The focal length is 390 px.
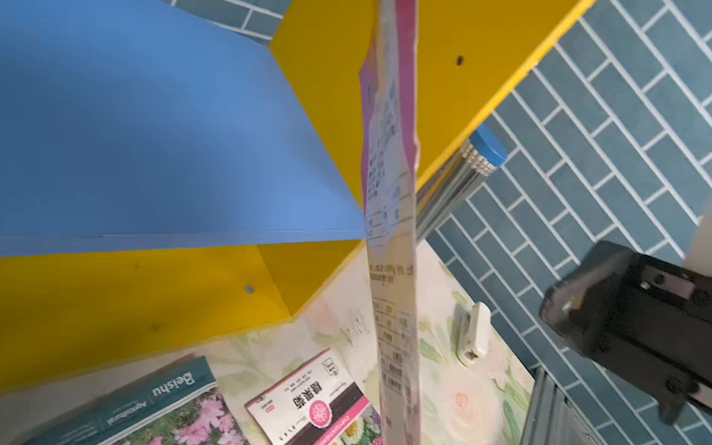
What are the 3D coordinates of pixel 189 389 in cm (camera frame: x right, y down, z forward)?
(-12.2, 11.9, 30.6)

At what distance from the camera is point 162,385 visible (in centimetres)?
29.9

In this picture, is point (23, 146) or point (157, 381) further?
point (157, 381)

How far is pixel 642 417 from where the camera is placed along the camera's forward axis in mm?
590

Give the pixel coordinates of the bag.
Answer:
[393,200]

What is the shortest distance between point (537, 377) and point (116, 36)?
699 mm

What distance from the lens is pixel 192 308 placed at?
34.6 centimetres

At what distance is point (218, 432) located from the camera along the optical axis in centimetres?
29.4

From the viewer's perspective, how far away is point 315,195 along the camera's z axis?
0.306 m

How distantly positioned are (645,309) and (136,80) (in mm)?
320

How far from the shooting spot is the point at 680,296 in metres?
0.180

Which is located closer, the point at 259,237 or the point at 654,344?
the point at 654,344

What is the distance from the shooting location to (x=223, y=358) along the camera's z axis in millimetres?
343

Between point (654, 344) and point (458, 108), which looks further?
point (458, 108)

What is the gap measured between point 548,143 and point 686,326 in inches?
19.00

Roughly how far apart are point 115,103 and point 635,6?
0.613 m

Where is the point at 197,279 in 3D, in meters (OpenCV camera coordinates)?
(-0.133, 0.049, 0.365)

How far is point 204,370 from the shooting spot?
0.320m
